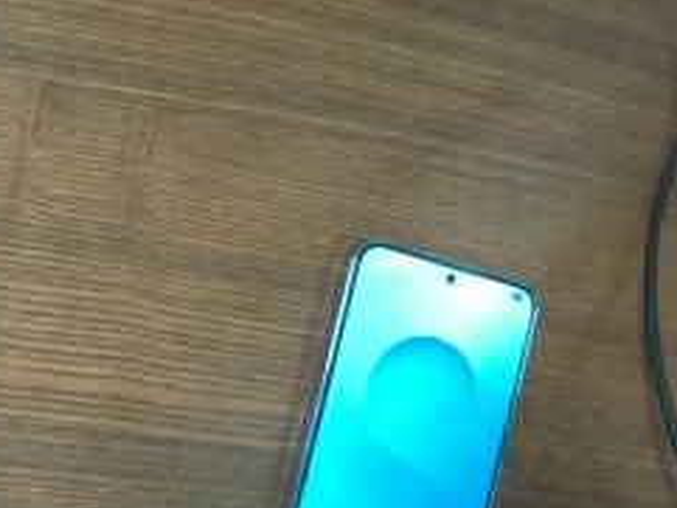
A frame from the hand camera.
[INFO] the spot at (214, 220) range from camera: 11.5 inches
[INFO] the spot at (526, 79) range from camera: 13.4 inches
[INFO] the spot at (240, 138) range from camera: 11.7 inches
[INFO] the spot at (641, 500) range from camera: 14.0 inches
[INFO] the spot at (23, 492) range from camera: 10.4 inches
[INFO] the spot at (405, 357) range from camera: 12.1 inches
[INFO] line length the spot at (641, 500) to the spot at (214, 220): 7.6 inches
[INFO] the spot at (484, 147) depth estimate: 13.1 inches
